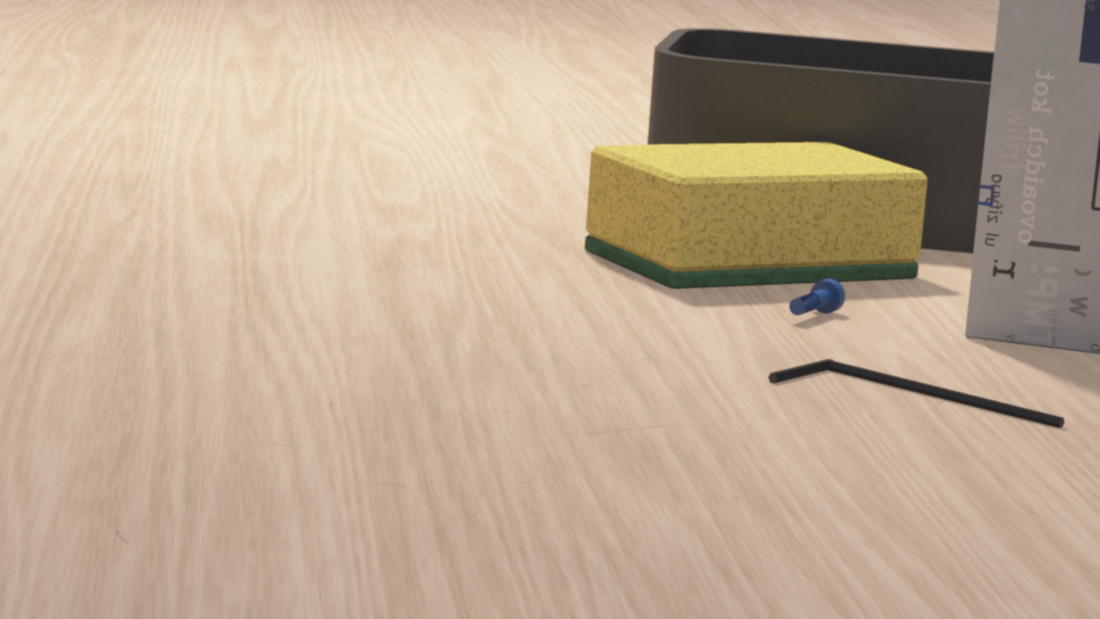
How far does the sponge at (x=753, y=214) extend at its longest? Roughly 12.3 cm.
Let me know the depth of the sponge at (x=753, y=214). Approximately 93.3 cm.
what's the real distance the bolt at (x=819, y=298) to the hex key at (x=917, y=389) That's roughly 9.8 cm.
